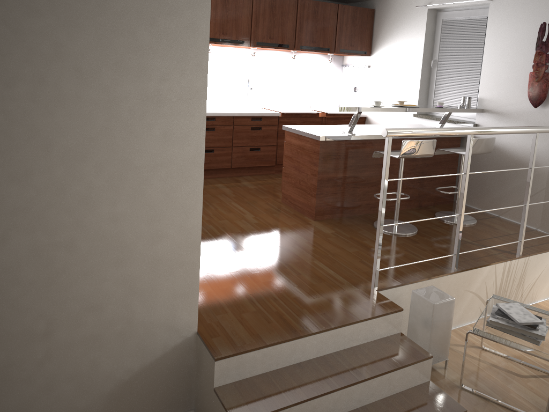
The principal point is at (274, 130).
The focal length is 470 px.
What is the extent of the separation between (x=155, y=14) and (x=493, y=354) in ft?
10.0

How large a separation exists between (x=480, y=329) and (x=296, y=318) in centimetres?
108

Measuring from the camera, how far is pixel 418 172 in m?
4.86

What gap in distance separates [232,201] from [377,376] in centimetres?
258

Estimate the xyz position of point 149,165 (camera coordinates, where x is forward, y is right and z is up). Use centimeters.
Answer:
(219, -58, -16)

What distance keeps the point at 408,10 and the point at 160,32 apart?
4455mm

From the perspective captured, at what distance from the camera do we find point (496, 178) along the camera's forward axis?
4.81m

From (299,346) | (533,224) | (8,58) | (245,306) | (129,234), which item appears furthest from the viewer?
(533,224)

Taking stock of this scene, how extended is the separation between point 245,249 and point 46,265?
1.73m

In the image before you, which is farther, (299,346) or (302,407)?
(299,346)

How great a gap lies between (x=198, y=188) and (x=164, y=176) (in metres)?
0.18

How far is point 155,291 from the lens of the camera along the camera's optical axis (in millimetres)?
2296

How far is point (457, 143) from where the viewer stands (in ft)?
16.7

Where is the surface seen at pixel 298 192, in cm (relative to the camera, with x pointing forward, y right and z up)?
(454, 24, -60)

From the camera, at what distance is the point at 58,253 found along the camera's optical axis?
2.05 meters

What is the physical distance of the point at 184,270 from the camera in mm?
2355

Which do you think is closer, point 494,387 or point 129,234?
point 129,234

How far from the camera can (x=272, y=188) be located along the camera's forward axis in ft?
17.6

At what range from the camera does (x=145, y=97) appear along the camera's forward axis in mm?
2131

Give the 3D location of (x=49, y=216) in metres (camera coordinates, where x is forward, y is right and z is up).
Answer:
(2.01, -0.96, -0.37)

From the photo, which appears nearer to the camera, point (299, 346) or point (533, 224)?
point (299, 346)

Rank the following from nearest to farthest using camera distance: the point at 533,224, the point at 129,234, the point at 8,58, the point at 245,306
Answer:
the point at 8,58, the point at 129,234, the point at 245,306, the point at 533,224

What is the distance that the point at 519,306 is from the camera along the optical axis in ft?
9.30
